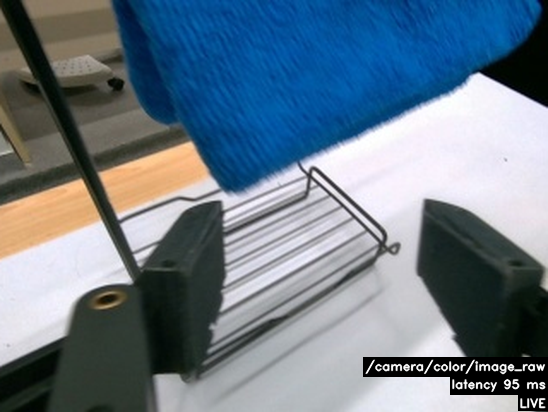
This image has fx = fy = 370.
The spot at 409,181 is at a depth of 444 millimeters.
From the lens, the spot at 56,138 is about 1419 millimeters away.
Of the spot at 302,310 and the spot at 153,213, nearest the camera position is the spot at 302,310.
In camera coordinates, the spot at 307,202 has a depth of 411 millimeters.
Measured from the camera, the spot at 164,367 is 74 millimeters away.
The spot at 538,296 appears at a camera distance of 67 millimeters.
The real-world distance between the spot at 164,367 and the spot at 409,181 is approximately 419 millimeters.
